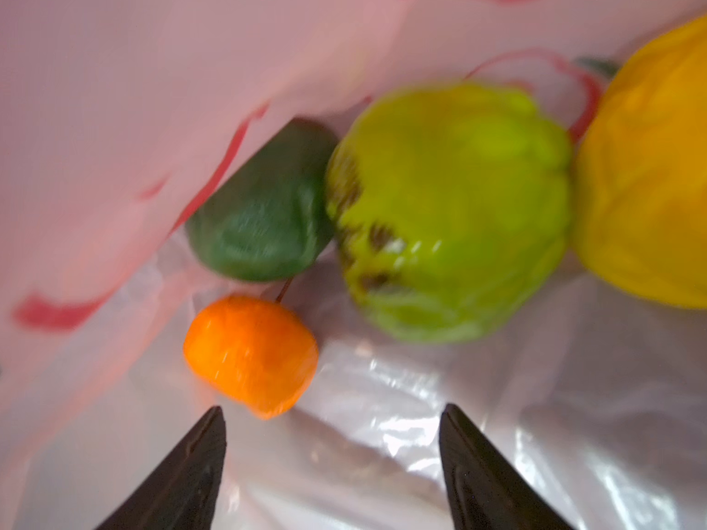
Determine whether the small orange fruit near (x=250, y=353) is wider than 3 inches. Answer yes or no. no
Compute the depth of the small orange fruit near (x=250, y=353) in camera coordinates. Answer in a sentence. It's roughly 5.0 inches from the lens.
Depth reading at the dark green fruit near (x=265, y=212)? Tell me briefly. 4.8 inches, roughly.
